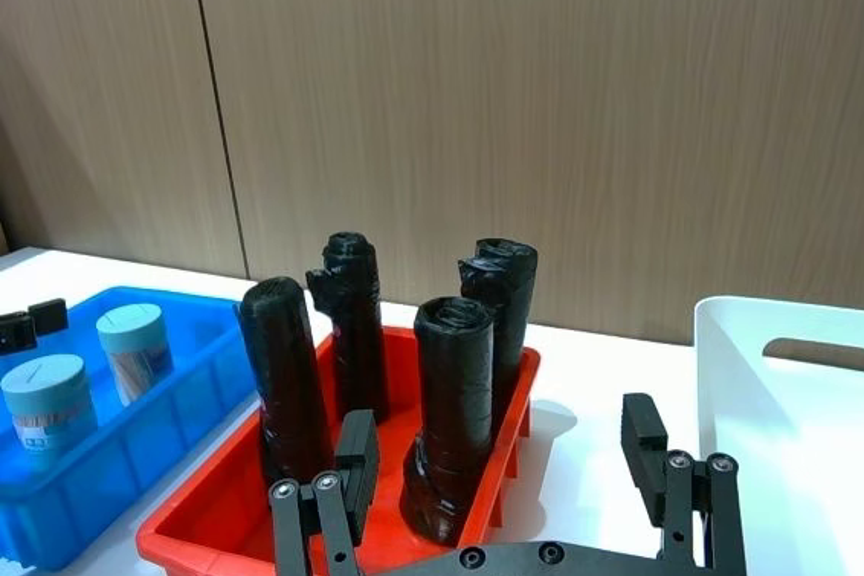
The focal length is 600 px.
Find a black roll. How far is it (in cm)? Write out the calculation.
Location: (296, 451)
Edges: (256, 385), (316, 375)
Size in pixels = √((316 − 256)² + (385 − 375)²) = 61 px
Physical size ≈ 3.7 cm
Distance = focal length × physical size ÷ size in pixels = 600 × 3.7 ÷ 61 = 36.4 cm
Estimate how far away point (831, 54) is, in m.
0.48
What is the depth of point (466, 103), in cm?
59.6
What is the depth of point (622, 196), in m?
0.58
